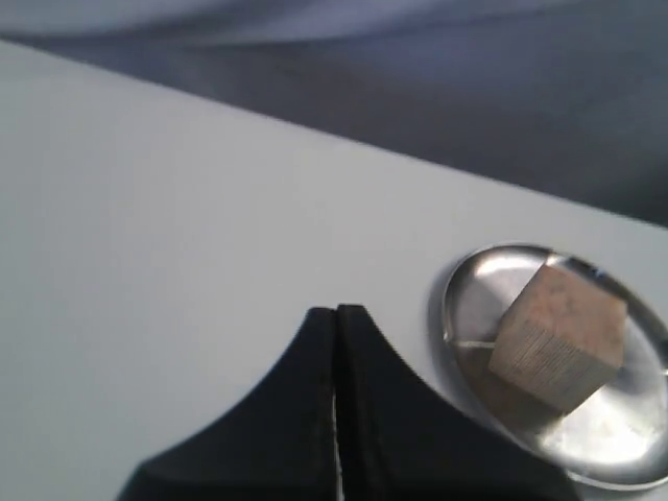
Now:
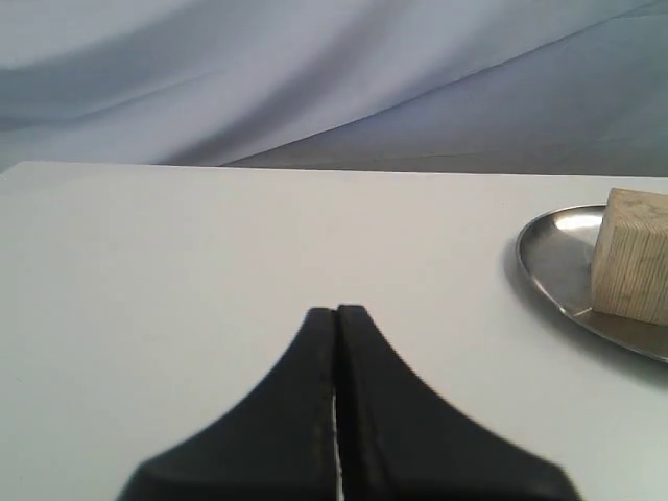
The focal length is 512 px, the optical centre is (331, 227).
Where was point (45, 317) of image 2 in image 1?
out of view
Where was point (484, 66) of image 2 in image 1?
[492, 22]
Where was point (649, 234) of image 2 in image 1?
[553, 336]
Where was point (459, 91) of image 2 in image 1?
[460, 41]
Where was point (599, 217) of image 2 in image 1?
[531, 260]
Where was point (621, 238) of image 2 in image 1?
[529, 330]
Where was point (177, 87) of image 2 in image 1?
out of view
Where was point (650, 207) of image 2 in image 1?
[568, 299]
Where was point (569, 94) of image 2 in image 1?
[565, 74]
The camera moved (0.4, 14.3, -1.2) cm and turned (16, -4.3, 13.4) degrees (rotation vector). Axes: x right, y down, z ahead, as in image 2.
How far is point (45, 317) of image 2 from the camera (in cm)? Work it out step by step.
Match in image 1: out of view, so can't triangulate
Estimated depth ~ 43.3 cm
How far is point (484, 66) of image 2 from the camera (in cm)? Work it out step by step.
Match in image 1: (492, 22)
Lens distortion: small
Corrected for the turn = (492, 22) rotated by (-16, 4.3, -13.4) degrees = (487, 137)
Shift in y = 137 - 66 = 71 px
Pixels from centre = 137 - 227 = -90 px
Depth = (focal length * move down - pixels from centre * move ahead) / shift = (512 * 14.3 - (-90) * (-1.2)) / 71 = (7321.6 - 108) / 71 = 7213.6 / 71 = 101.6 cm
